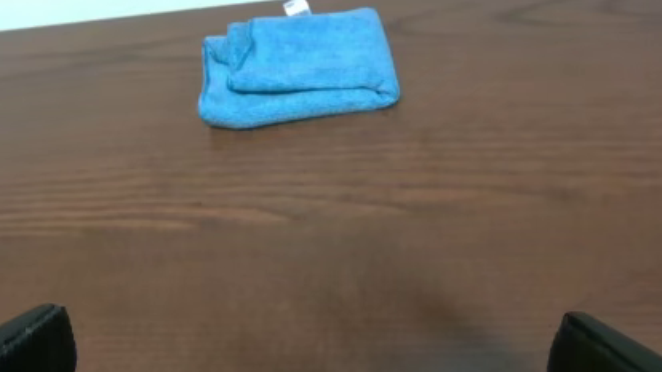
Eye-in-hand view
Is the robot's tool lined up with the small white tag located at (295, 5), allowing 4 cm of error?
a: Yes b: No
a

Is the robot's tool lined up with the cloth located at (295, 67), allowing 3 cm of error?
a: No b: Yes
a

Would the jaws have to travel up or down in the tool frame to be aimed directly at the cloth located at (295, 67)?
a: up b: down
b

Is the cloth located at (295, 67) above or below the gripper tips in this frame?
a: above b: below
a

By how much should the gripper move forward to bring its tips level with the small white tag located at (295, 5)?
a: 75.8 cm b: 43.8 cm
b

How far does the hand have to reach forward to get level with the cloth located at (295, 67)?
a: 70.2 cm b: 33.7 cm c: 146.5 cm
b

